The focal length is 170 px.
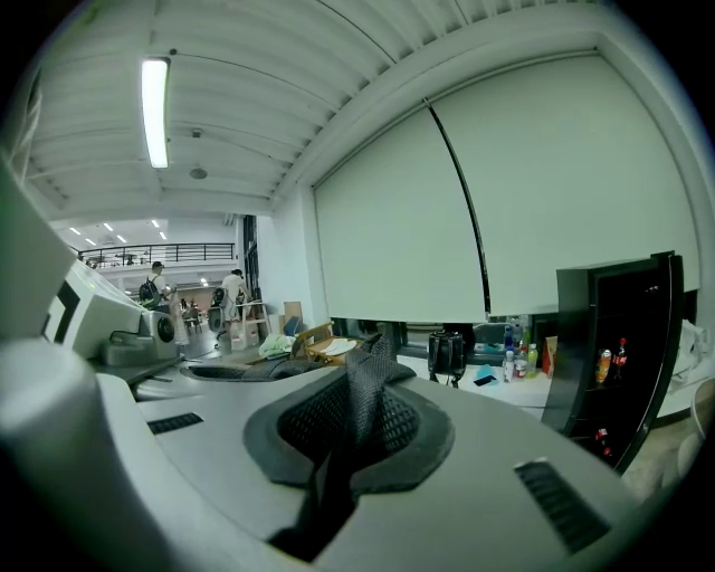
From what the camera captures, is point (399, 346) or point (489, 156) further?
point (399, 346)

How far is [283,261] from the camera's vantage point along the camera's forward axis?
2.45m

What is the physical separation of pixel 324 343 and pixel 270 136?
218.1 centimetres

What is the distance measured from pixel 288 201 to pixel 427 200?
195.8cm

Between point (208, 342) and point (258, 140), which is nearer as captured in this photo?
point (258, 140)

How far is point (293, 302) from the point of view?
229.0cm

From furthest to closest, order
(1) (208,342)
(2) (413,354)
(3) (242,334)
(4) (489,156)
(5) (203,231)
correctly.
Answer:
(5) (203,231) > (1) (208,342) > (3) (242,334) > (2) (413,354) > (4) (489,156)

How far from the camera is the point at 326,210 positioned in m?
1.91

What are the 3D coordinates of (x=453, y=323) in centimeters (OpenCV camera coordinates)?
(73.9, 31.6, 117.6)

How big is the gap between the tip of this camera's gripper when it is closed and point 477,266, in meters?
1.11

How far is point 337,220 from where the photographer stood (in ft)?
5.84

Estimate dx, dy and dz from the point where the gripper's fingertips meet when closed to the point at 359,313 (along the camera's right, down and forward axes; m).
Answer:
(0.035, 0.258, 1.562)

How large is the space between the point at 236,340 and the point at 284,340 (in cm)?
117.8

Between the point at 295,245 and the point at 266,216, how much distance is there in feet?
4.03

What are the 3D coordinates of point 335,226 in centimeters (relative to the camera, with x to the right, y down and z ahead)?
(-22.8, -61.9, 181.1)

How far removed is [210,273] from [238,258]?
1611 mm

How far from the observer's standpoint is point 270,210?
2.65 meters

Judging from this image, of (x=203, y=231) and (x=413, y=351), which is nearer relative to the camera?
(x=413, y=351)

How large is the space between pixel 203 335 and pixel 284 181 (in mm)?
4460

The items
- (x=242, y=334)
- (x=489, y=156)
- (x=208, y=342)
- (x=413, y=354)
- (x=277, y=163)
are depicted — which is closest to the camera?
(x=489, y=156)

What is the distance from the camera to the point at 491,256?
0.85 metres

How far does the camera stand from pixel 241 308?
8.240 ft

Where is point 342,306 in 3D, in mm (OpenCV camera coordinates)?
(-153, 268, 1841)

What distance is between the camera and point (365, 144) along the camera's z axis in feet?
4.58

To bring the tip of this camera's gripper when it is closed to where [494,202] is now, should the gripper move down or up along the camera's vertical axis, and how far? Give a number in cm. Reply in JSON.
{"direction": "up", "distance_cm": 52.7}

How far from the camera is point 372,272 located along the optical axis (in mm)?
1503

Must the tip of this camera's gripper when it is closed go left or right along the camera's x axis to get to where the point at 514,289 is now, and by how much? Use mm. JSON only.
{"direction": "right", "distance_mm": 914}
